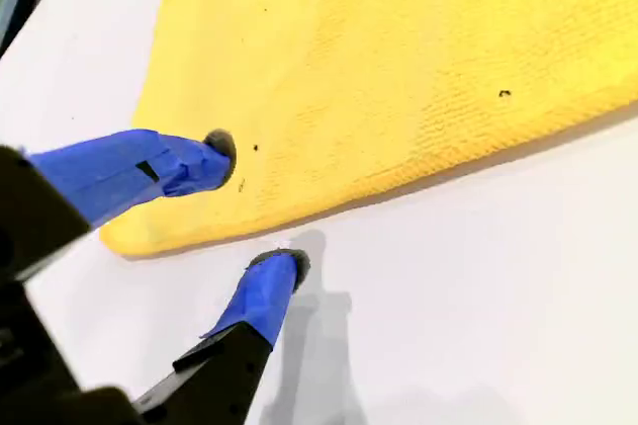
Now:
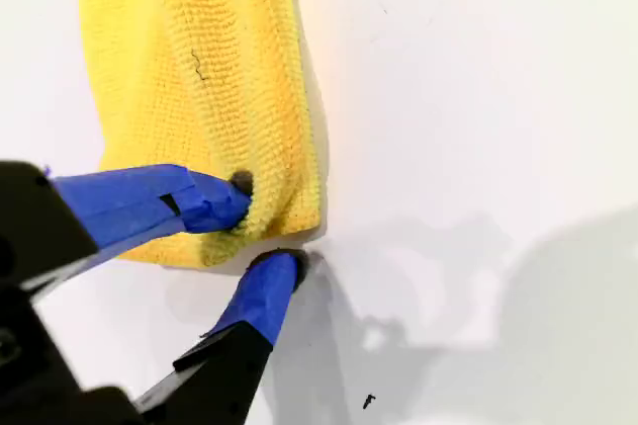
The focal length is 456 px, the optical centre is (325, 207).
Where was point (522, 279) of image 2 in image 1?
[312, 314]
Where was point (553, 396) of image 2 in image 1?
[317, 404]
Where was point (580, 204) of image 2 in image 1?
[348, 262]
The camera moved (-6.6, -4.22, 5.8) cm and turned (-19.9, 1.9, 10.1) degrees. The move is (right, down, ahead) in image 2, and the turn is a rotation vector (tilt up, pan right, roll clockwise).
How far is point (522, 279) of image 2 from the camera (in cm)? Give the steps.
Match in image 1: (312, 314)
Lens distortion: small
Corrected for the turn = (312, 314) rotated by (19.9, -1.9, -10.1) degrees = (302, 156)
Disparity in x = 302 - 522 = -220 px
Pixels from centre = 302 - 325 = -23 px
Depth = (focal length × move right - pixels from centre × move ahead) / disparity = (456 × (-6.6) - (-23) × 5.8) / (-220) = (-3009.6 - (-133.4)) / (-220) = -2876.2 / (-220) = 13.1 cm
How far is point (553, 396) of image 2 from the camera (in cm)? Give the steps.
Match in image 1: (317, 404)
Lens distortion: small
Corrected for the turn = (317, 404) rotated by (19.9, -1.9, -10.1) degrees = (322, 235)
Disparity in x = 322 - 553 = -231 px
Pixels from centre = 322 - 325 = -3 px
Depth = (focal length × move right - pixels from centre × move ahead) / disparity = (456 × (-6.6) - (-3) × 5.8) / (-231) = (-3009.6 - (-17.4)) / (-231) = -2992.2 / (-231) = 13.0 cm
